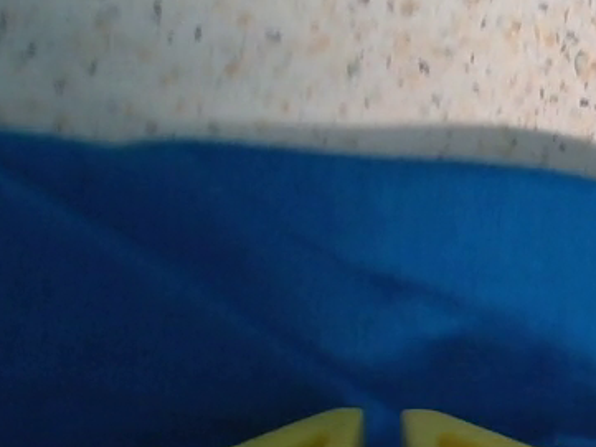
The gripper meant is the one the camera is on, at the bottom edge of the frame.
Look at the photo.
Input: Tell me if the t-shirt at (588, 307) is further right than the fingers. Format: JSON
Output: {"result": true}
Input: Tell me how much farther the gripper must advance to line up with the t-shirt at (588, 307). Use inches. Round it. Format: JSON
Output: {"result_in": 2}
